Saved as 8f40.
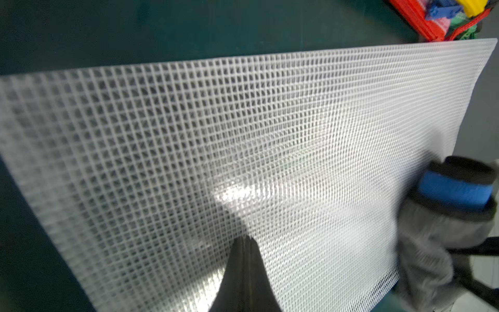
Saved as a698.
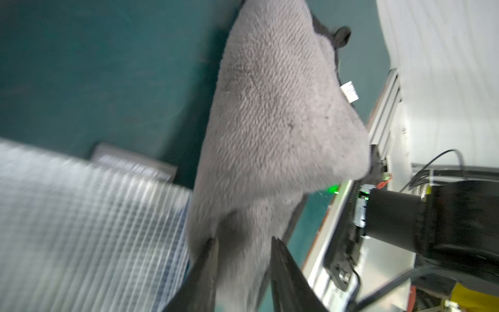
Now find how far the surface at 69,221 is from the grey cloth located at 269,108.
About 3.8 in.
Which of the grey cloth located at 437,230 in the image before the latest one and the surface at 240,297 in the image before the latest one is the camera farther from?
the grey cloth located at 437,230 in the image before the latest one
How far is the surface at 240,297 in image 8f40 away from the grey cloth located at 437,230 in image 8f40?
Close to 6.9 in.
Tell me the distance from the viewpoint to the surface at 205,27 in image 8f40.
2.5 in or so.
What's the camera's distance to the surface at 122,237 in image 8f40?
2.6 in.
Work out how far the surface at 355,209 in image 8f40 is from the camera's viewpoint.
The camera is 5.1 in from the surface at 355,209 in image 8f40.
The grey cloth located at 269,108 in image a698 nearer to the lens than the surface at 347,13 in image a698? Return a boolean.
True
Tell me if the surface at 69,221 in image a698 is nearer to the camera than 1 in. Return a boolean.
False
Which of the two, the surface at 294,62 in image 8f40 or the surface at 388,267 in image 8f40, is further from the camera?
The surface at 388,267 in image 8f40, by depth.
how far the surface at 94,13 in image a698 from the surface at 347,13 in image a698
It's about 10.1 in.
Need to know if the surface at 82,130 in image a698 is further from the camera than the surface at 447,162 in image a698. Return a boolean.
False
